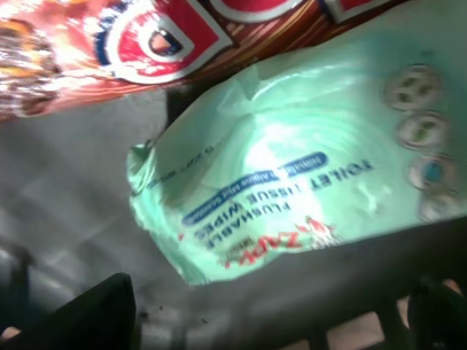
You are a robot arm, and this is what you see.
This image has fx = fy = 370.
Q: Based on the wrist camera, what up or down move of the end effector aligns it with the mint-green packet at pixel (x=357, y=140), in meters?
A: 0.031 m up.
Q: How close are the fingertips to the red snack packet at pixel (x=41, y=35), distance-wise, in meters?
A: 0.089 m.
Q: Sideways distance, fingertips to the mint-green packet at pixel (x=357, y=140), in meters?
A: 0.026 m to the right.
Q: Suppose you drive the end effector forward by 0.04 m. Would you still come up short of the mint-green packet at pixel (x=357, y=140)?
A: No.
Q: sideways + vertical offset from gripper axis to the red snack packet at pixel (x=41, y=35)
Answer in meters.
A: 0.058 m to the left; 0.060 m up.
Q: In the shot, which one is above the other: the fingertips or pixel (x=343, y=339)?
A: The fingertips.
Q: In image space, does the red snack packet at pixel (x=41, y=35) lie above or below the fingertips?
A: Above.
